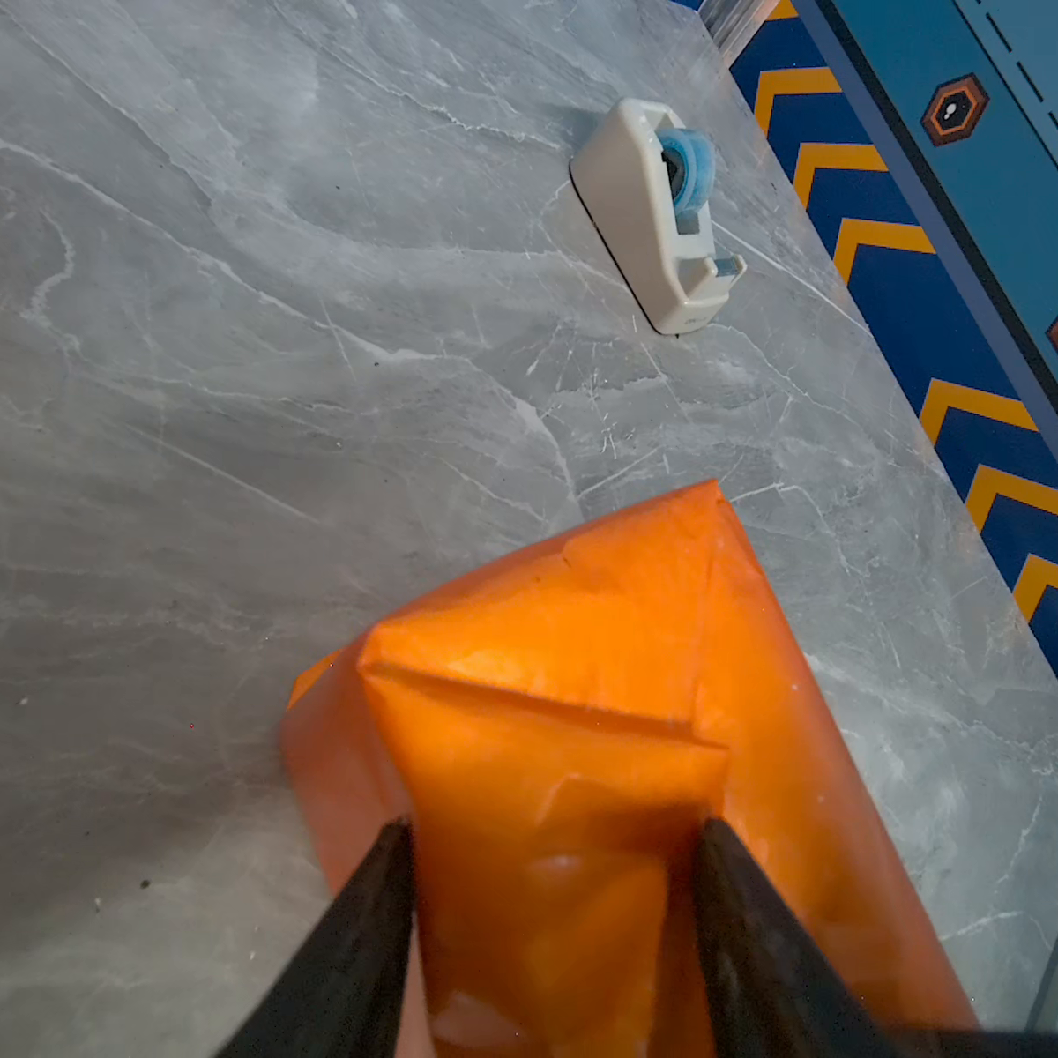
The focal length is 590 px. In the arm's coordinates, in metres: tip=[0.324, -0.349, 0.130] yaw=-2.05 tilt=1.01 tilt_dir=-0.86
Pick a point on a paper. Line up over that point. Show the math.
Paper: pixel (555, 659)
Going straight down, the gripper lands at: (550, 862)
Gap right in the image ~ -0.008 m
Gap up in the image ~ 0.026 m
Image right, in the arm's axes = (cos(yaw), sin(yaw)) = (cos(-2.05), sin(-2.05)) = (-0.461, -0.887)
Image up, in the arm's axes = (-sin(yaw), cos(yaw)) = (0.887, -0.461)
Move = gap right * image right + gap up * image up = -0.008 * (-0.461, -0.887) + 0.026 * (0.887, -0.461) = (0.027, -0.005) m
Target = tip + move = (0.324, -0.349) + (0.027, -0.005) = (0.351, -0.354) m
Length of the move = sqrt(0.027**2 + (-0.005)**2) = 0.027 m
Lined up already (within 0.02 m)? 0.027 >= 0.02, so no
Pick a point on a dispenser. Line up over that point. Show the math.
Dispenser: pixel (650, 214)
Going straight down, the gripper lands at: (550, 862)
Gap right in the image ~ 0.113 m
Gap up in the image ~ 0.290 m
Image right, in the arm's axes = (cos(yaw), sin(yaw)) = (cos(-2.05), sin(-2.05)) = (-0.461, -0.887)
Image up, in the arm's axes = (-sin(yaw), cos(yaw)) = (0.887, -0.461)
Move = gap right * image right + gap up * image up = 0.113 * (-0.461, -0.887) + 0.290 * (0.887, -0.461) = (0.205, -0.234) m
Target = tip + move = (0.324, -0.349) + (0.205, -0.234) = (0.529, -0.583) m
Length of the move = sqrt(0.205**2 + (-0.234)**2) = 0.311 m
Lined up already (within 0.02 m)? 0.311 >= 0.02, so no
